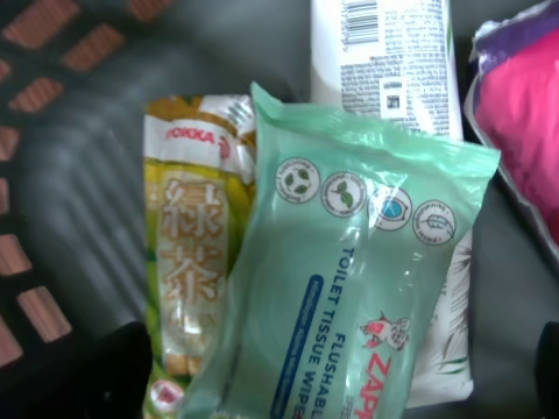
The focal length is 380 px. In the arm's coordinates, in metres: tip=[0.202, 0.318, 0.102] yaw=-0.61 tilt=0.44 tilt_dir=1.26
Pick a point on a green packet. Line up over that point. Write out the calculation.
Green packet: at (373, 186)
Going straight down, the gripper lands at: (345, 313)
Gap right in the picture: about 0.009 m
Gap up in the picture: about 0.040 m
Picture right, in the arm's axes = (cos(yaw), sin(yaw)) = (cos(-0.61), sin(-0.61)) = (0.820, -0.573)
Picture up, in the arm's axes = (-sin(yaw), cos(yaw)) = (0.573, 0.820)
Move = gap right * picture right + gap up * picture up = 0.009 * (0.820, -0.573) + 0.040 * (0.573, 0.820) = (0.030, 0.028) m
Target = tip + move = (0.202, 0.318) + (0.030, 0.028) = (0.232, 0.346) m
Length of the move = sqrt(0.030^2 + 0.028^2) = 0.041 m
Lined up to begin with (within 0.02 m)? 0.041 >= 0.02, so no
